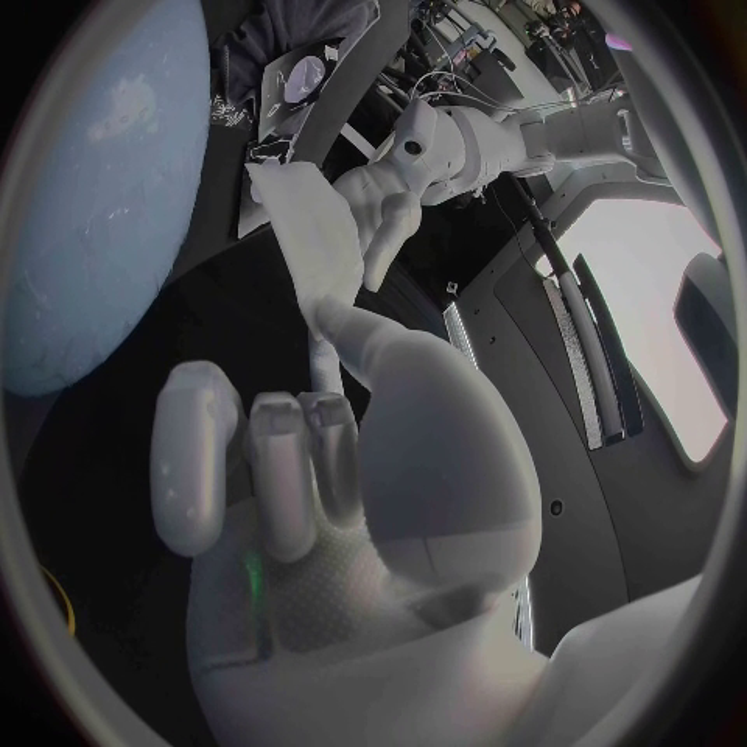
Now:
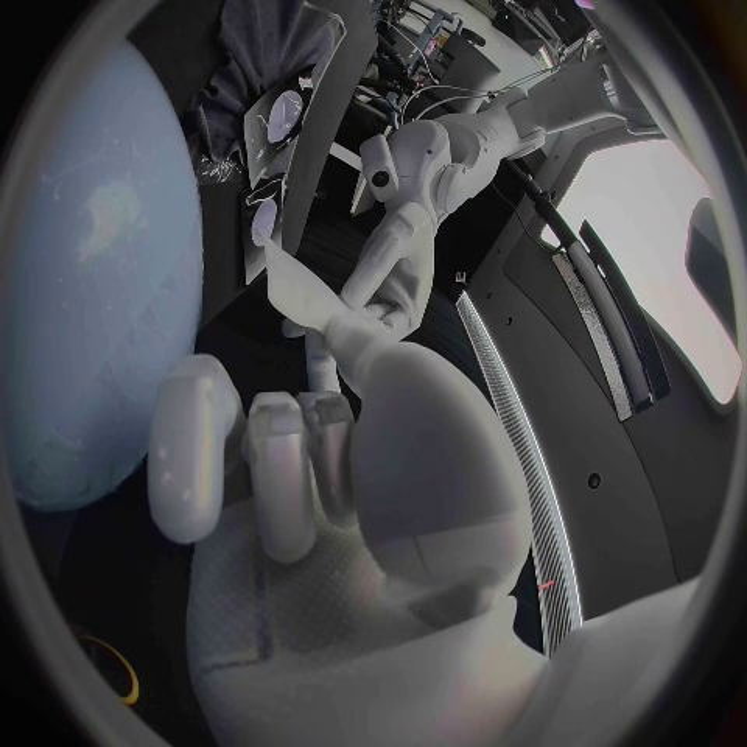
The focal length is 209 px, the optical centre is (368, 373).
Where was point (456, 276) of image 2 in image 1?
[448, 286]
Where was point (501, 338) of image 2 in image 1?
[483, 355]
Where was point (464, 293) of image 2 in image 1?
[453, 304]
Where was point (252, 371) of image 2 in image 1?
[232, 332]
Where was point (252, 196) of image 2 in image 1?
[258, 150]
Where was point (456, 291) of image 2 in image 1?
[445, 301]
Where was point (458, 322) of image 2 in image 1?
[443, 331]
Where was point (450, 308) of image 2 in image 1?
[437, 316]
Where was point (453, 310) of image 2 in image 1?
[440, 318]
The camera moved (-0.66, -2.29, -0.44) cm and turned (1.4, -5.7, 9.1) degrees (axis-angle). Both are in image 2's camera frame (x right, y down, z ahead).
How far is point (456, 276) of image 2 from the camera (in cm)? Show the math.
Same point in image 1: (448, 286)
Lens distortion: too large to triangulate
Depth by eye ≈ 265.2 cm
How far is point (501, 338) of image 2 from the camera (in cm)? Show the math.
Same point in image 1: (483, 355)
Lens distortion: too large to triangulate
Depth by eye ≈ 189.1 cm
